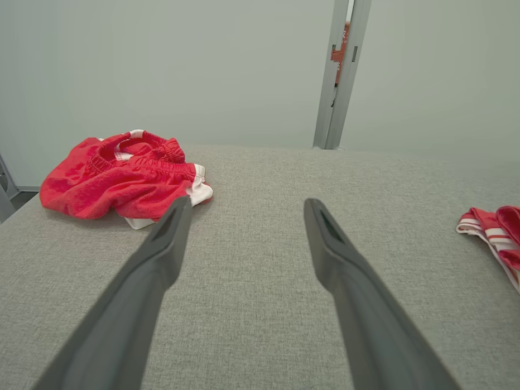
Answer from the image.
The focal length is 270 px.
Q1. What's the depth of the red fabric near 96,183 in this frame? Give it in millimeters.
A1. I'd say 274 millimeters.

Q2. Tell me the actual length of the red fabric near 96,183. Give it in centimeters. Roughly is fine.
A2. 18 centimeters, roughly.

